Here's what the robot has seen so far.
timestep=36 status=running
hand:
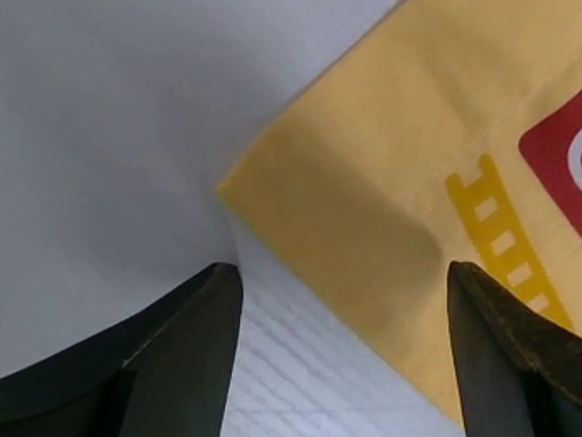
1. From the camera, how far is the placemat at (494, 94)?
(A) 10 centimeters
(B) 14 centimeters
B
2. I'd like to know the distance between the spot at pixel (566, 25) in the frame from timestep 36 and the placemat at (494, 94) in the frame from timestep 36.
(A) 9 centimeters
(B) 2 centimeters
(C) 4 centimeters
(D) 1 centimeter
B
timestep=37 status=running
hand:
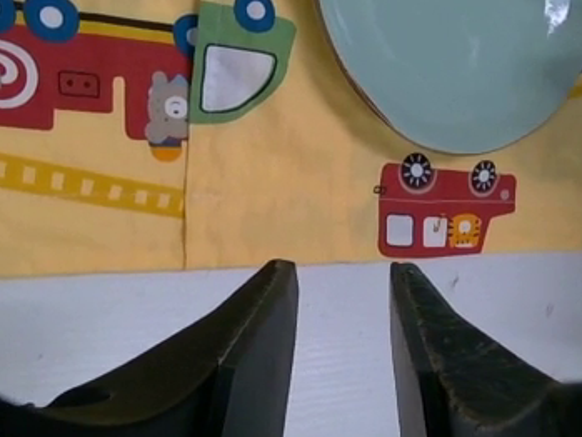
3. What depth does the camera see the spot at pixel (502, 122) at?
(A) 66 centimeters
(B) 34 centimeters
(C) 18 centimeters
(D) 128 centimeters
B
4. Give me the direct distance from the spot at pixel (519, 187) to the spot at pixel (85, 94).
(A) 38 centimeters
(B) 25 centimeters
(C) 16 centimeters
B
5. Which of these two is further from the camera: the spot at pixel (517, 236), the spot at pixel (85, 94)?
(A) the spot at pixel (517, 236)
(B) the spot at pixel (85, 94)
A
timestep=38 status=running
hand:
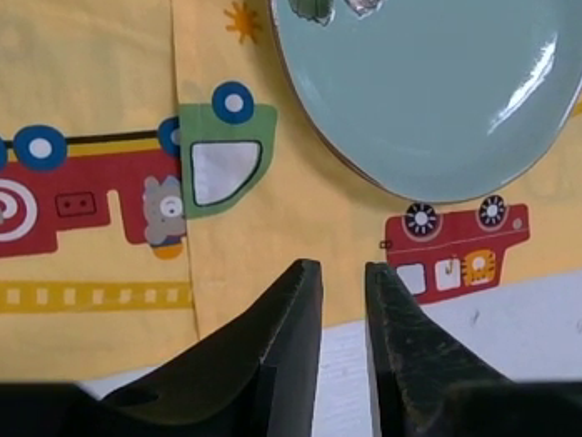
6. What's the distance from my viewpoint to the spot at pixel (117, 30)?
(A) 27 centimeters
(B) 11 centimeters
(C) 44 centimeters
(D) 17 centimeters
A
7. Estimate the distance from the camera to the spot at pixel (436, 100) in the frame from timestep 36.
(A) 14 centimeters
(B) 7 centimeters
A
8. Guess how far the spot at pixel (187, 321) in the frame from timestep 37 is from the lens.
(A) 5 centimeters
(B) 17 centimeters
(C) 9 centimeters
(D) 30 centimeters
D
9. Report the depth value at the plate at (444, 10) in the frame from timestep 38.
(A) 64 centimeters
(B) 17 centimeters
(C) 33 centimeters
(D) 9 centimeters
C
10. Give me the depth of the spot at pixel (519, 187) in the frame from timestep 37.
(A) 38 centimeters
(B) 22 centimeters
A
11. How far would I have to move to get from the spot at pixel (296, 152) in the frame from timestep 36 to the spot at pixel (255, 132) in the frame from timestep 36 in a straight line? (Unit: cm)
1 centimeter
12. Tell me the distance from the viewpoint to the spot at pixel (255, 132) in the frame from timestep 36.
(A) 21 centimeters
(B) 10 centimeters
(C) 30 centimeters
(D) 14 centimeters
D
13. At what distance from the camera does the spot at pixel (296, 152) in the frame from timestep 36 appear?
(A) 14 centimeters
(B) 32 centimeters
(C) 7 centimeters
A
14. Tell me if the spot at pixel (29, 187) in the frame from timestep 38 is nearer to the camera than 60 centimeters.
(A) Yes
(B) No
A
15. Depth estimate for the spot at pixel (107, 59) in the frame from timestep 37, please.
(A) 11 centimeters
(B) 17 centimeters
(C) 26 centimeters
C
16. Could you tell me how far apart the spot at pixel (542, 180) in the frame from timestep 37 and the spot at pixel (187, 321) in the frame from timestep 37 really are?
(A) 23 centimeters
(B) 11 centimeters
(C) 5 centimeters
A
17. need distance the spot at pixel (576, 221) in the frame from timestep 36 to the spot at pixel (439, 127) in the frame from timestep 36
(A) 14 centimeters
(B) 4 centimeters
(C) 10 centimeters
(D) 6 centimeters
B
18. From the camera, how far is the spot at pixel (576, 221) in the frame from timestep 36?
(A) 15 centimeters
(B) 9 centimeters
A
